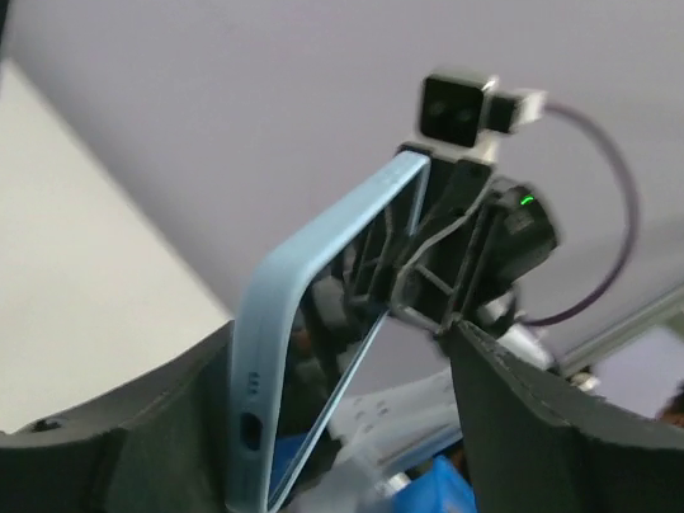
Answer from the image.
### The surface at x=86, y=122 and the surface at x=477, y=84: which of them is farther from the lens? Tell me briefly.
Farther: the surface at x=86, y=122

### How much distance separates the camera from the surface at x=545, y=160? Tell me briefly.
About 721 millimetres.

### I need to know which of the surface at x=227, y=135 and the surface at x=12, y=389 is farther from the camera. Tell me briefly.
Farther: the surface at x=227, y=135

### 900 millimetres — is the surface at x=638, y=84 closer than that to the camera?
Yes

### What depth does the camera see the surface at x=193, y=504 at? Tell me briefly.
99 millimetres or so.

